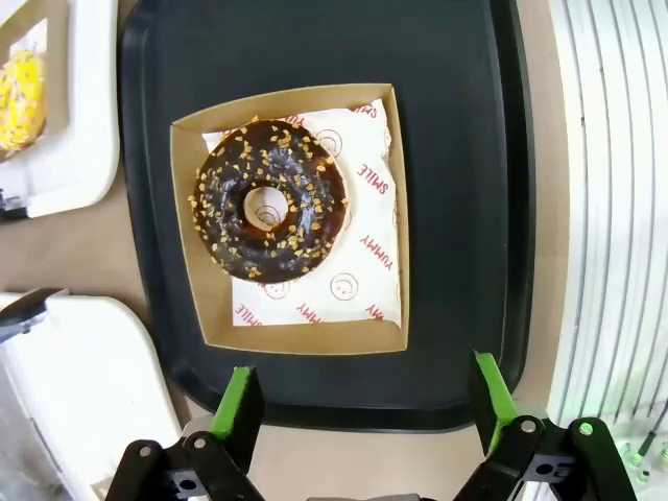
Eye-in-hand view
Query: At which pixel can you see any tray, and how far away, in cm?
Result: (459, 209), 21.7 cm
